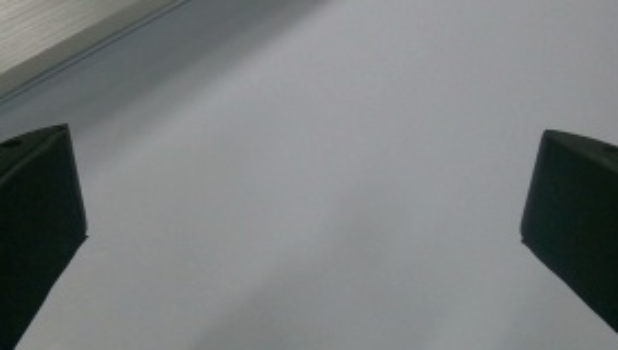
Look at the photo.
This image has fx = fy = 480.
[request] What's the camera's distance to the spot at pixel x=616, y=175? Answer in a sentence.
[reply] The spot at pixel x=616, y=175 appears at a camera distance of 69 mm.
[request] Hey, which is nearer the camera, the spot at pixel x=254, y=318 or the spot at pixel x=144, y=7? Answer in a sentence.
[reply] Of the two, the spot at pixel x=254, y=318 and the spot at pixel x=144, y=7, the one nearest the camera is the spot at pixel x=254, y=318.
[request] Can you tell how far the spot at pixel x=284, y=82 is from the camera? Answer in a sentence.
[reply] From the lens, the spot at pixel x=284, y=82 is about 210 mm away.
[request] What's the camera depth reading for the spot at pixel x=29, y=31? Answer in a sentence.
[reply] The camera sees the spot at pixel x=29, y=31 at a depth of 197 mm.
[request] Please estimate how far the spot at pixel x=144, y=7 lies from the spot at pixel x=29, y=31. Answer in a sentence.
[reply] From the spot at pixel x=144, y=7 to the spot at pixel x=29, y=31 it is 52 mm.
